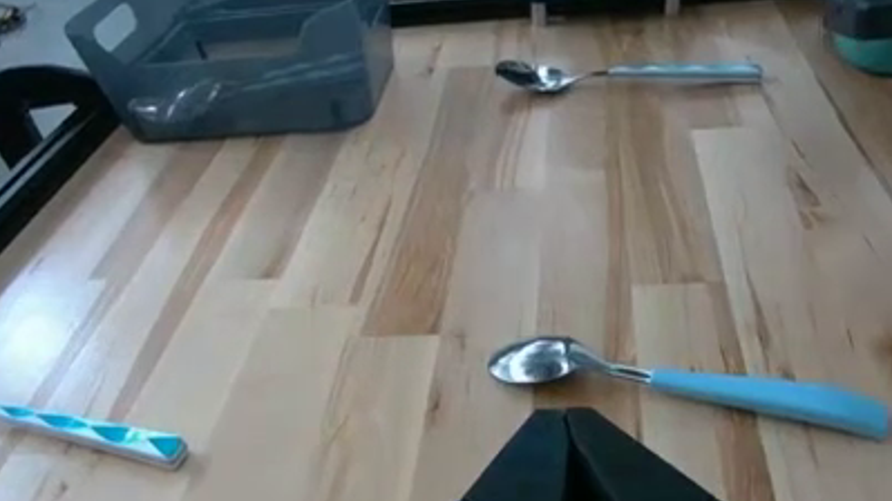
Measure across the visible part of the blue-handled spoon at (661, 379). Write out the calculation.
Real size ≈ 15.6 cm
Edge pixels: (494, 354), (888, 413)
Size in the image = √((888 − 494)² + (413 − 354)²) = 398 px
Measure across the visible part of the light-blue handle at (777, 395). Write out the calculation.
Real size ≈ 8.6 cm
Edge pixels: (659, 369), (888, 420)
Size in the image = √((888 − 659)² + (420 − 369)²) = 235 px
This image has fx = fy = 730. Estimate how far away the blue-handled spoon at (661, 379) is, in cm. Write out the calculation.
Depth = focal length × real size ÷ size in the image = 730 × 15.6 ÷ 398 = 28.6 cm
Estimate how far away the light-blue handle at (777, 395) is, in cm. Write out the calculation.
Depth = focal length × real size ÷ size in the image = 730 × 8.6 ÷ 235 = 26.7 cm
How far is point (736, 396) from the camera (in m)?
0.281
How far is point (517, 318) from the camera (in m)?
0.338
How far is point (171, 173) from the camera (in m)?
0.477
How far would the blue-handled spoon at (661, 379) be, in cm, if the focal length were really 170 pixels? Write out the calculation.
Depth = focal length × real size ÷ size in the image = 170 × 15.6 ÷ 398 = 6.7 cm
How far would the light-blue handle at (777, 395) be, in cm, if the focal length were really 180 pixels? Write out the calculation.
Depth = focal length × real size ÷ size in the image = 180 × 8.6 ÷ 235 = 6.6 cm
